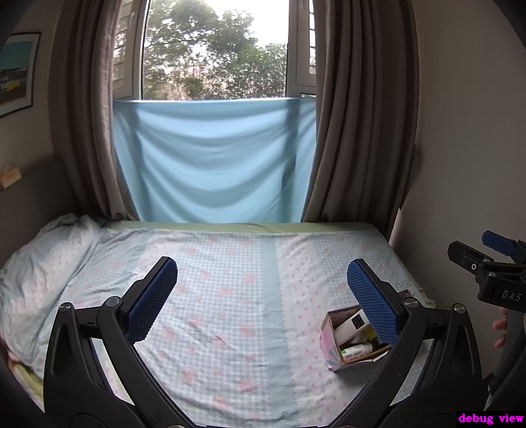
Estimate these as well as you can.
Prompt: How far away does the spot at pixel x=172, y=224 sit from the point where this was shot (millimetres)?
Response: 1047 mm

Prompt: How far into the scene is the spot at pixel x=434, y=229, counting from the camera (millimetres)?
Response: 724 mm

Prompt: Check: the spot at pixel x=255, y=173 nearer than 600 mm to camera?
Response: Nope

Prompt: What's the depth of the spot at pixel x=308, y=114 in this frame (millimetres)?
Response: 1023 mm

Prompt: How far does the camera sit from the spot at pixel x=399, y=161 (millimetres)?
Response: 834 mm

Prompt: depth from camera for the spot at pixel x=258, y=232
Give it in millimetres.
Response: 1017 mm

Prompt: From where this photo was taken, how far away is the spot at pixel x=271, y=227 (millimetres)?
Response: 1059 mm

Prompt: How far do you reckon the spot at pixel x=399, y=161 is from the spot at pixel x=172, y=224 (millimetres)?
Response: 1252 mm

